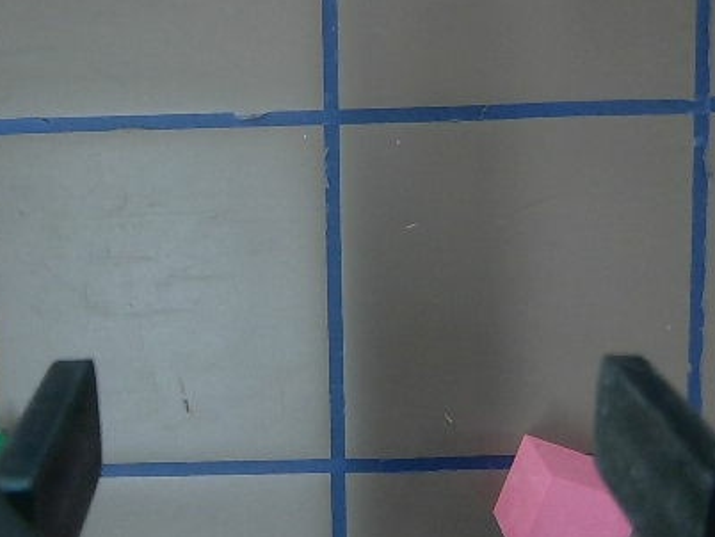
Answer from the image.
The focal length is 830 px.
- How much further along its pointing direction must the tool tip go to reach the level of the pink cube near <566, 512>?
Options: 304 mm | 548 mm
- 304 mm
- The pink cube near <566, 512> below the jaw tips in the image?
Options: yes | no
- yes
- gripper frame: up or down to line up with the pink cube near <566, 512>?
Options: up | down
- down
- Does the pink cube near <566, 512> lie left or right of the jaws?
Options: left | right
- right
